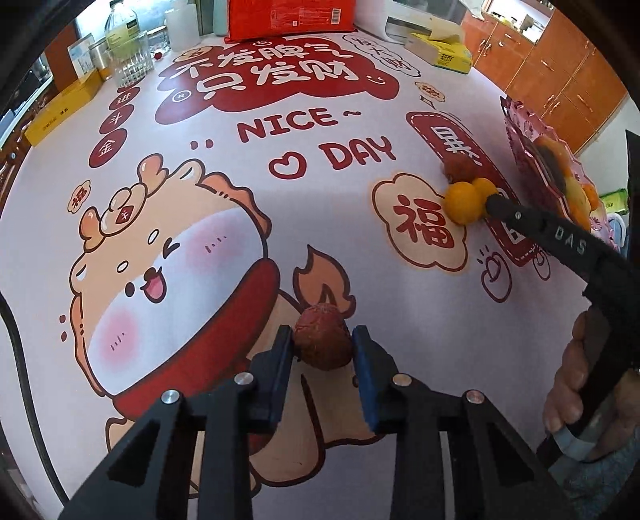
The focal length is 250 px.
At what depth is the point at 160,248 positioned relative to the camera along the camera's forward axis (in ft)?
0.465

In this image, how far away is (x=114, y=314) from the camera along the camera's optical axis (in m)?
0.122

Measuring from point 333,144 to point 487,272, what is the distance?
0.549 ft

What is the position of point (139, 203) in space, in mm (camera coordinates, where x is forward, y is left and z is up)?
(151, 142, 54)

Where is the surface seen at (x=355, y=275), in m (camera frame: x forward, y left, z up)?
(0.152, -0.023, -0.003)

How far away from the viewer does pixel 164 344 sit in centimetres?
12.2

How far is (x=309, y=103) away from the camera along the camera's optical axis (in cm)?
21.2

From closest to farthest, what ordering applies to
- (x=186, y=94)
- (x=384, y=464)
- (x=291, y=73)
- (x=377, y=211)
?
1. (x=384, y=464)
2. (x=377, y=211)
3. (x=186, y=94)
4. (x=291, y=73)

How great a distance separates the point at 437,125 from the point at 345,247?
0.216m

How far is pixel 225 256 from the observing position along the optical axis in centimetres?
14.6

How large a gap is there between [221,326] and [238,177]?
0.109 metres

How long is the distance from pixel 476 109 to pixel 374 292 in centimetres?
39.2

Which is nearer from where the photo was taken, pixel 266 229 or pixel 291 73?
pixel 266 229

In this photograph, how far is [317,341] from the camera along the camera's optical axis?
0.107 m

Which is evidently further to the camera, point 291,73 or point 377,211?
point 291,73

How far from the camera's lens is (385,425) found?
2.55 inches

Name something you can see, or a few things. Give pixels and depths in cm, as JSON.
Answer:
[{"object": "printed tablecloth", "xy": [320, 248], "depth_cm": 15.5}]

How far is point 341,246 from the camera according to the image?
0.157 m
